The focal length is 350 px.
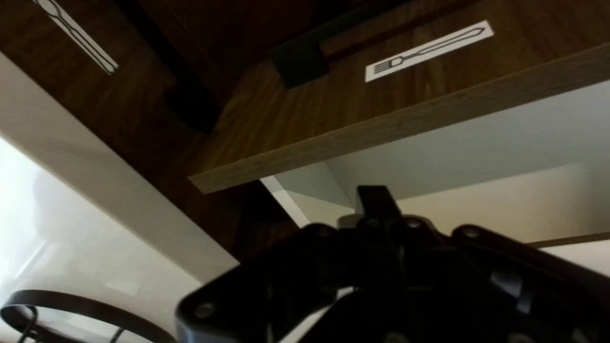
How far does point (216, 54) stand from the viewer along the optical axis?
0.369 metres

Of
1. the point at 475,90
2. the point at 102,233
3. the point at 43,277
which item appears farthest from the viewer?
the point at 43,277

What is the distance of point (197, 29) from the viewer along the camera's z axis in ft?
1.151

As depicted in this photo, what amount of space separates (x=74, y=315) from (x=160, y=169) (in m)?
0.204

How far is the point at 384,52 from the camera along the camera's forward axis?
0.232m

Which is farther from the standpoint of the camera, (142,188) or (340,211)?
(340,211)

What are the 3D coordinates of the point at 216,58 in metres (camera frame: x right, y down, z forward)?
(-0.095, -0.121, 0.367)

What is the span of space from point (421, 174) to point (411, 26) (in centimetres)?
16.9

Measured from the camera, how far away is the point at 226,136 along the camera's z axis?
0.850 ft

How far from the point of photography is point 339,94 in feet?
0.730

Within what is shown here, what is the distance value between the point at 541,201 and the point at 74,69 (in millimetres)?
423

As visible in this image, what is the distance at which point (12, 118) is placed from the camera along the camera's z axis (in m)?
0.187

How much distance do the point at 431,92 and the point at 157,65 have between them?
224 mm

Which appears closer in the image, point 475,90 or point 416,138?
point 475,90

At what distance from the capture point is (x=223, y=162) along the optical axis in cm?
23.5

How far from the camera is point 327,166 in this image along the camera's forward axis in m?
0.365

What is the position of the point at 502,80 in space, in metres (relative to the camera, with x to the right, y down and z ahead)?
(0.090, -0.043, 0.161)
